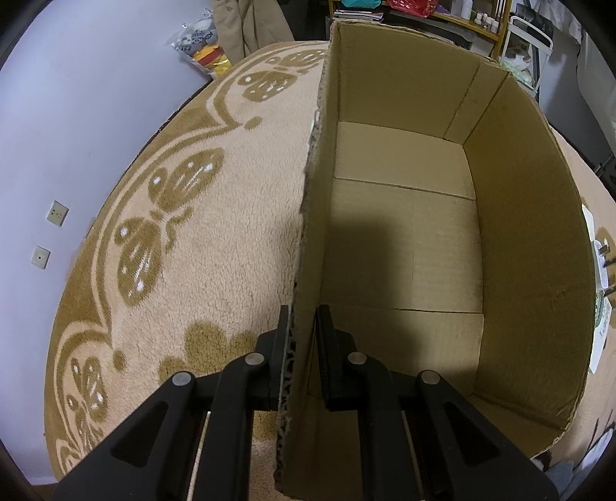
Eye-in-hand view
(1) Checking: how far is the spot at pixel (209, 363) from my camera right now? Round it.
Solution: About 0.16 meters from the camera.
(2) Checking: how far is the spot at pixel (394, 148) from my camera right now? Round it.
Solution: About 0.19 meters from the camera.
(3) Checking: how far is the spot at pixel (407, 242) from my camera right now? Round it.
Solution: About 0.17 meters from the camera.
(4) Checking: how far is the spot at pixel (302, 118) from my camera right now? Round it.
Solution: About 0.24 meters from the camera.
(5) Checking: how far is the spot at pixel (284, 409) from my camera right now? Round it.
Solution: About 0.06 meters from the camera.
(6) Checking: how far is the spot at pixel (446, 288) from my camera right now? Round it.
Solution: About 0.16 meters from the camera.
